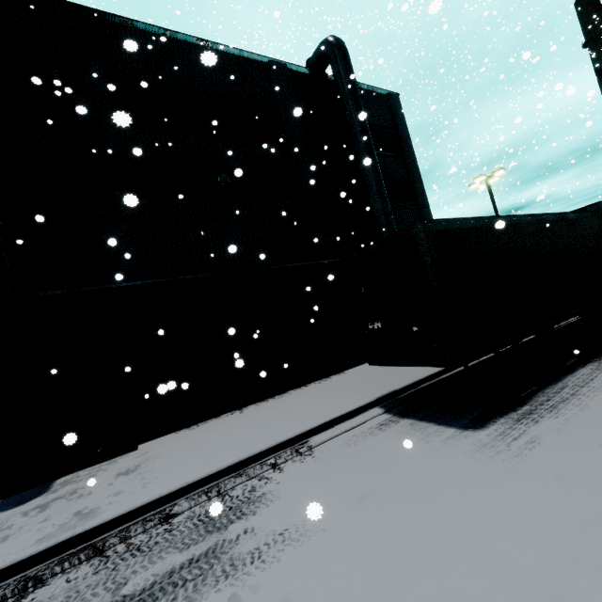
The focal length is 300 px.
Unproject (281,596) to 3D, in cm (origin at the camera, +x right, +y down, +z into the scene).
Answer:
(-19, 295, 301)

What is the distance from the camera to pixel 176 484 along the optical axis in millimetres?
5469

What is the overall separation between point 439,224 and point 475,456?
4161 mm

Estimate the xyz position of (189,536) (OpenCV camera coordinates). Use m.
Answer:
(-1.61, 3.40, 4.34)

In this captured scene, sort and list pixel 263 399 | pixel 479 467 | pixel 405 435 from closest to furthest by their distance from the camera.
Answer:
pixel 479 467 → pixel 405 435 → pixel 263 399

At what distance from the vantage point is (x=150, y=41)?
1172cm

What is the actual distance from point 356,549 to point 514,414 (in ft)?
13.9

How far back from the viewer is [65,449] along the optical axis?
8.33 metres

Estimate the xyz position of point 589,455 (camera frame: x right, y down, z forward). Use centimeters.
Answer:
(385, 207, 402)

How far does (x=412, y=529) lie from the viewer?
3.50 metres

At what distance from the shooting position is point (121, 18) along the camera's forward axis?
36.5 ft

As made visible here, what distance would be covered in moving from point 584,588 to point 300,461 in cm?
426

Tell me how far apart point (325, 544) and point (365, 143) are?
14764 mm

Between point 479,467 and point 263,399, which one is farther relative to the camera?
point 263,399

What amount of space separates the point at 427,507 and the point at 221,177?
12.0 m

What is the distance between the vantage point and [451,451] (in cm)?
495

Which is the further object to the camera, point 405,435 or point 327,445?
point 327,445

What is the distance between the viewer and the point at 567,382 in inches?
264

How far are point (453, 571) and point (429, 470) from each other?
1789mm

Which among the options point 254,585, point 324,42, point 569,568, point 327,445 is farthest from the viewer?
point 324,42

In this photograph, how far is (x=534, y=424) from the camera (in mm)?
5195

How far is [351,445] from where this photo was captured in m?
6.10

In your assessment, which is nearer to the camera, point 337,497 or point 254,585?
point 254,585
